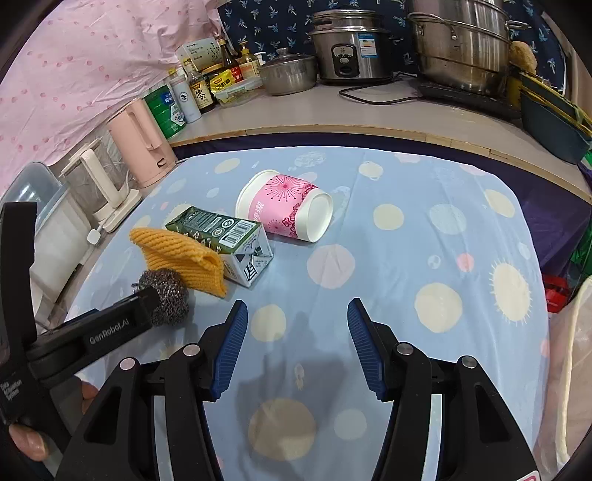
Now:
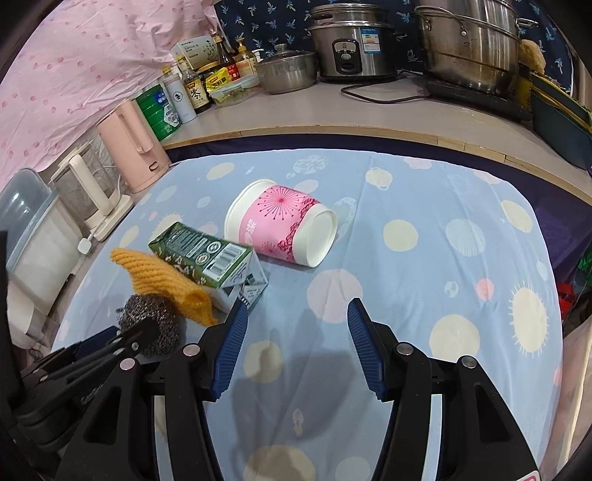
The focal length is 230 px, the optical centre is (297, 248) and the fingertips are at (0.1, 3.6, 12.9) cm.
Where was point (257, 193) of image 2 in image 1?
[264, 180]
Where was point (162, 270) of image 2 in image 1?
[182, 239]
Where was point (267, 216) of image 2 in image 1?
[273, 198]
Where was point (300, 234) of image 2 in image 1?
[301, 212]
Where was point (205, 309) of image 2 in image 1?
[218, 273]
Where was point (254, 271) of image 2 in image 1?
[262, 244]
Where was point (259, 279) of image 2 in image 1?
[266, 252]
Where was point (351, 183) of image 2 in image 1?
[346, 175]
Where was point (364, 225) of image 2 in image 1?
[357, 209]
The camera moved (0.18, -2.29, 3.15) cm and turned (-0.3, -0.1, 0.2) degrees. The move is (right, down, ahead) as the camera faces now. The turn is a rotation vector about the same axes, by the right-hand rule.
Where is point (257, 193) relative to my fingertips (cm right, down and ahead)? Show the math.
Same point in image 1: (264, 180)
Lens distortion: too large to triangulate
Estimated depth ≈ 20.4 cm
Right of the camera ≈ -3.6 cm
Down from the camera ≈ -5.1 cm
From the fingertips = (right, down, depth) - fingertips = (-3.6, -5.1, 20.4) - (0.1, 3.6, 12.9) = (-3.7, -8.7, 7.5) cm
Between the fingers? no
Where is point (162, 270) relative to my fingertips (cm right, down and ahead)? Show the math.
Same point in image 1: (182, 239)
Lens distortion: too large to triangulate
Estimated depth ≈ 15.3 cm
Right of the camera ≈ -10.2 cm
Down from the camera ≈ 1.7 cm
From the fingertips = (right, down, depth) - fingertips = (-10.2, 1.7, 15.3) - (0.1, 3.6, 12.9) = (-10.3, -1.9, 2.4) cm
Between the fingers? no
